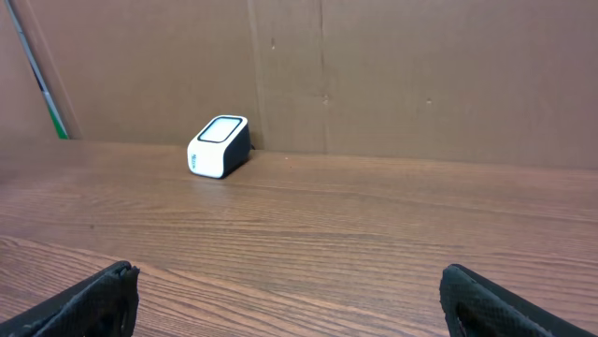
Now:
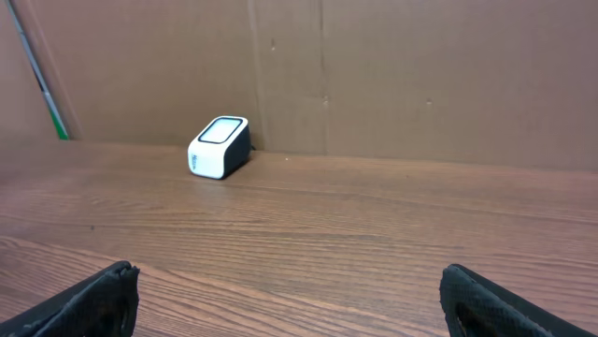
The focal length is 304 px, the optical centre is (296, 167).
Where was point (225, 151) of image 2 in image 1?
[225, 150]
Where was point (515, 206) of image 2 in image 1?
[515, 205]
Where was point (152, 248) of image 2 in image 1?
[152, 247]
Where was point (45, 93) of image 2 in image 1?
[44, 92]
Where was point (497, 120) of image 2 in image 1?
[497, 119]
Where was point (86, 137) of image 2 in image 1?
[86, 136]
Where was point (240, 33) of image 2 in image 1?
[240, 32]
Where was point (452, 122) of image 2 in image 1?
[452, 121]
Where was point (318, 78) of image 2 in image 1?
[317, 77]
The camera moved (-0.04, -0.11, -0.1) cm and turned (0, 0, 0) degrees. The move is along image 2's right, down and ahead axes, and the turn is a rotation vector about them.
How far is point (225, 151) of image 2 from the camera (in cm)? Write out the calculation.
Same point in image 1: (225, 150)
Lens distortion: small
Corrected for the turn = (225, 150) rotated by (0, 0, 0) degrees = (225, 150)
Parallax in y = 150 - 151 = -1 px, too small to triangulate
Depth: about 56.1 cm
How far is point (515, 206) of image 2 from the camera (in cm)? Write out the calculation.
Same point in image 1: (515, 205)
Lens distortion: small
Corrected for the turn = (515, 205) rotated by (0, 0, 0) degrees = (515, 205)
Parallax in y = 205 - 206 = -1 px, too small to triangulate
Depth: about 43.3 cm
